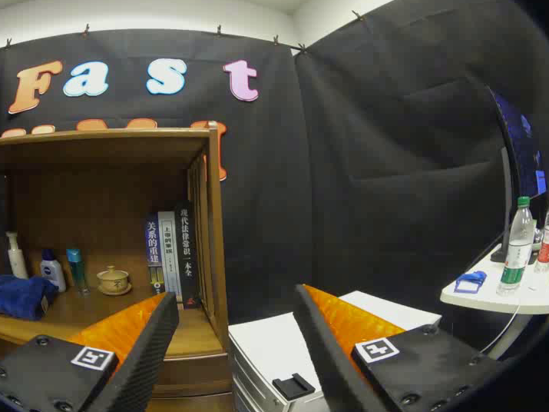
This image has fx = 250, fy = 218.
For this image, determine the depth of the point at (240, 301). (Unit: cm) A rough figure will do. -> 115 cm.
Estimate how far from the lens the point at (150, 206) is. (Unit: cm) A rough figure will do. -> The point at (150, 206) sits about 62 cm away.
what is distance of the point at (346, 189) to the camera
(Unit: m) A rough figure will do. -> That's 1.22 m.
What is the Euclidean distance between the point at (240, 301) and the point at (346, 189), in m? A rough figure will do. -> Around 0.81 m.
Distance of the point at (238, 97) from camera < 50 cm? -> No
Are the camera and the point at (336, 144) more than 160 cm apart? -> No
